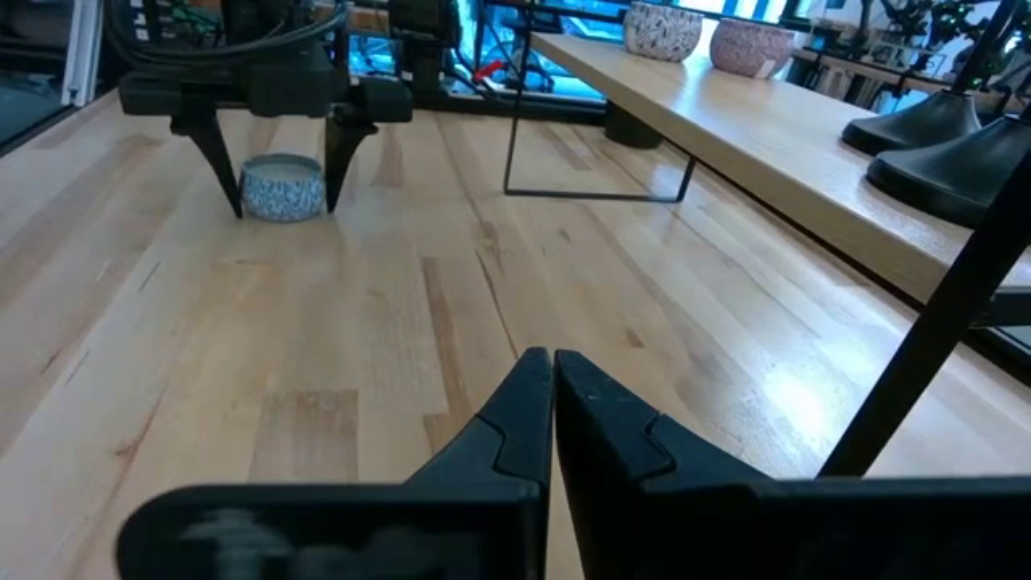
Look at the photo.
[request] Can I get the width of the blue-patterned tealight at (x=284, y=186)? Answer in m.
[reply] 0.055 meters, roughly.
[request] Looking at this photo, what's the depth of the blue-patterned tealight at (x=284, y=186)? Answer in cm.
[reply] Its depth is about 37.7 centimeters.
